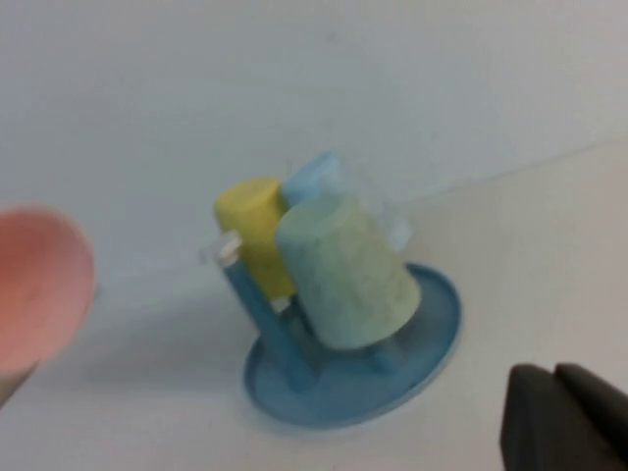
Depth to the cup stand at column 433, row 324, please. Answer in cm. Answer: 44.4
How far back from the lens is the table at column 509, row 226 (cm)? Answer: 50.5
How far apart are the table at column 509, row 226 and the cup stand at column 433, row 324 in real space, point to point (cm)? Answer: 12.4
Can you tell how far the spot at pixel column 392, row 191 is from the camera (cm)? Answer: 63.6
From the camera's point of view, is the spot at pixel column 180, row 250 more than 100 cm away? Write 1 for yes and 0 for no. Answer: 0
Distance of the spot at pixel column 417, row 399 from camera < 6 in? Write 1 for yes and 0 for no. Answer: 0
